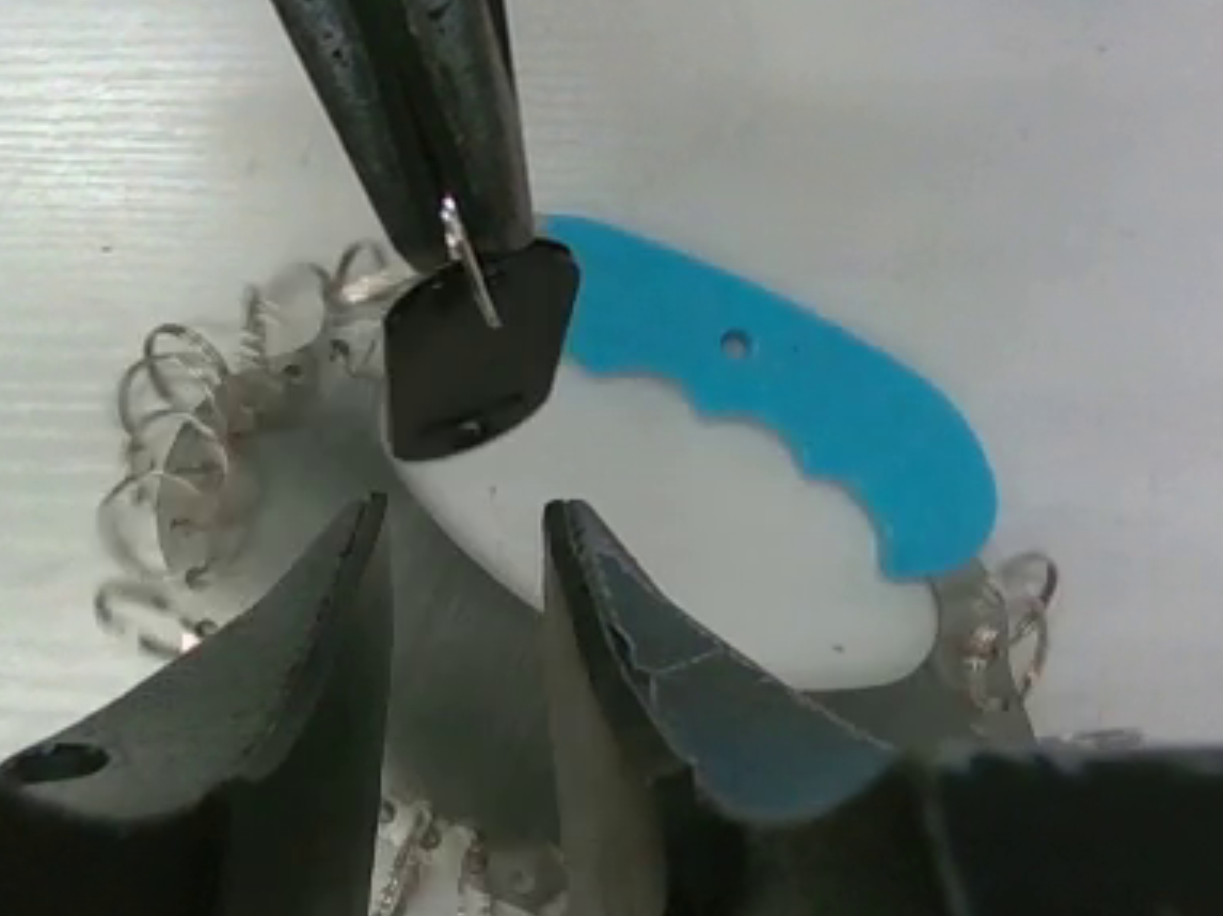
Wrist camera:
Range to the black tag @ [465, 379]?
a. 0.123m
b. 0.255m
a. 0.123m
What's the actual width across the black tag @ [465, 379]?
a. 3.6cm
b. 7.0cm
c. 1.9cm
c. 1.9cm
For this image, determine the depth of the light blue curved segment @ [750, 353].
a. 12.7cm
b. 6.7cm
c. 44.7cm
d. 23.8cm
d. 23.8cm
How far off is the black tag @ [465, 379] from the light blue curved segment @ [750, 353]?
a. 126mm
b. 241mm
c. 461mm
a. 126mm
